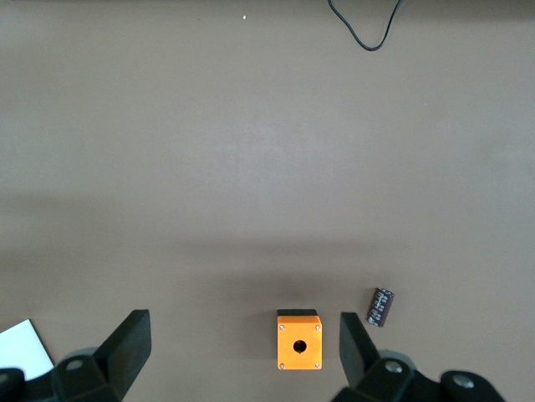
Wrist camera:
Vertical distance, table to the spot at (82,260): 0.0 cm
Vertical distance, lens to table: 57.6 cm
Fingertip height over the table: 41.6 cm
